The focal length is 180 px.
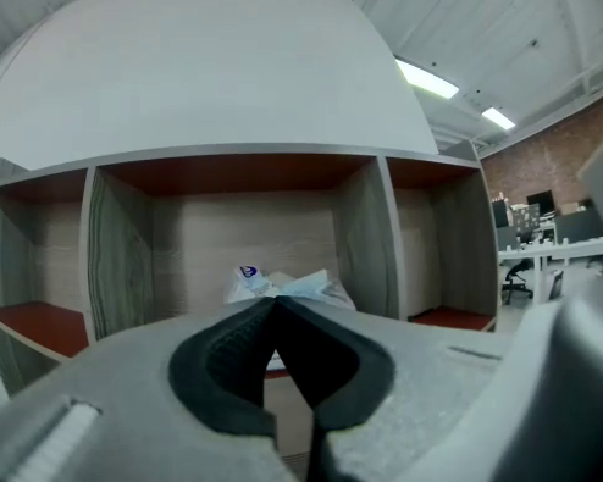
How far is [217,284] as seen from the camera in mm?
258

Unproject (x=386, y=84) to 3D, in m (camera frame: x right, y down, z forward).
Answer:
(0.246, -0.409, 0.376)

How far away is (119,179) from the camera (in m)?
0.143

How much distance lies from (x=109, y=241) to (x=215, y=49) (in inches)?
18.21

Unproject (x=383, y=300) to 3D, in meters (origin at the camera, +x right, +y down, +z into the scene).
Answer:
(0.093, 0.069, 0.204)

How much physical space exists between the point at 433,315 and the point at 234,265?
394 mm

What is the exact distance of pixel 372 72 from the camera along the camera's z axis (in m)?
0.367

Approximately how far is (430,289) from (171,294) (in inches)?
19.07

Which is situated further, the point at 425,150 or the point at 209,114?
the point at 425,150

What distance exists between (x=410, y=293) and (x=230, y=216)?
1.203 ft

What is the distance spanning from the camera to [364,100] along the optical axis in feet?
1.141

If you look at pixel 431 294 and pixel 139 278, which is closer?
pixel 139 278

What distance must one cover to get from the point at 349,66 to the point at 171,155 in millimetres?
499

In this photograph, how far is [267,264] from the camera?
27.7 centimetres

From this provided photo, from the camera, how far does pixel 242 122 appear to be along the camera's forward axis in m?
0.273

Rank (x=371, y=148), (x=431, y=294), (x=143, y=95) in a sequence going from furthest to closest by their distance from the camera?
(x=431, y=294) → (x=143, y=95) → (x=371, y=148)

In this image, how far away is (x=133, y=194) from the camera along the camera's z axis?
0.176 meters

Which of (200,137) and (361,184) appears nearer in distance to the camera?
(361,184)

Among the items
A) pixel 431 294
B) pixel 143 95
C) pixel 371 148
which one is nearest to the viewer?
pixel 371 148

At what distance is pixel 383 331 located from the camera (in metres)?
0.073

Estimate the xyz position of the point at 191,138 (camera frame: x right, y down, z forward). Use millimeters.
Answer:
(-187, -172, 248)

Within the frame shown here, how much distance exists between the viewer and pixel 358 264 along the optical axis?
0.250 meters

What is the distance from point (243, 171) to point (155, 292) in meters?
0.226
